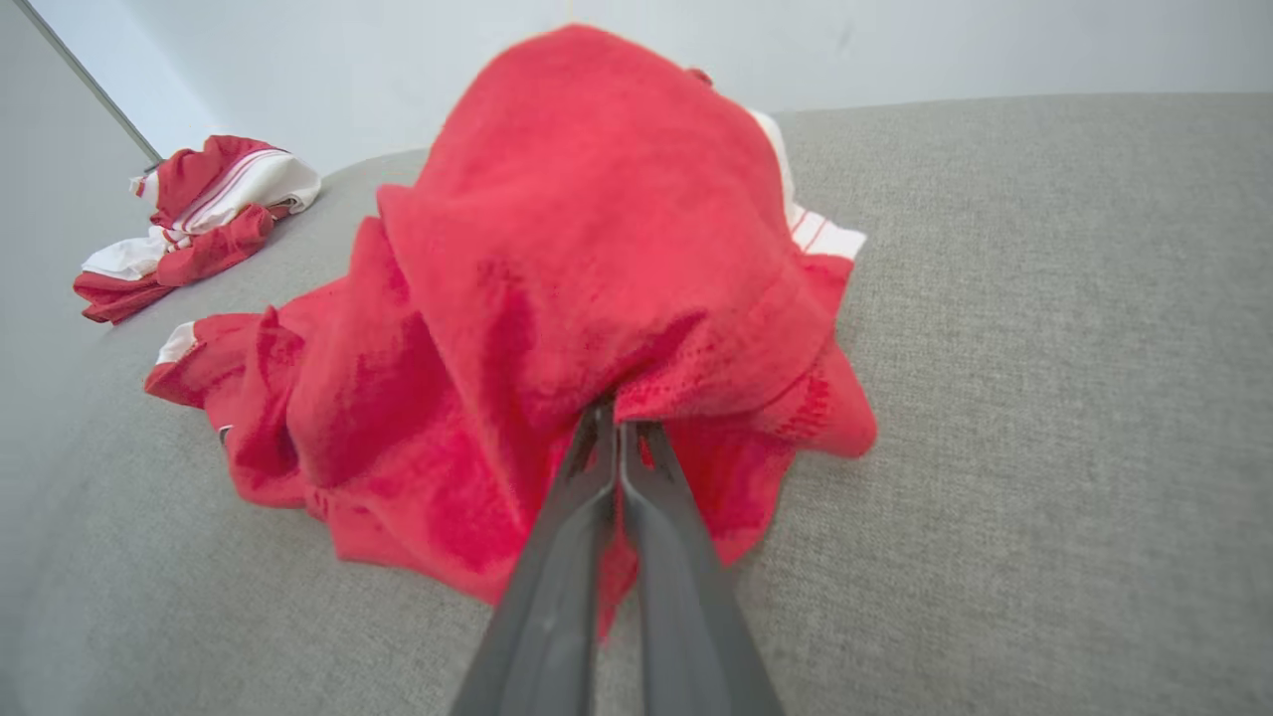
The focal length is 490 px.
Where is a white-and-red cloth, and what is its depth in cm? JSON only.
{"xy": [223, 190], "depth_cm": 38.8}
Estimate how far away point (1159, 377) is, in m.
0.12
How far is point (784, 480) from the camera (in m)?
0.13
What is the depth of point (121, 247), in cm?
38.5
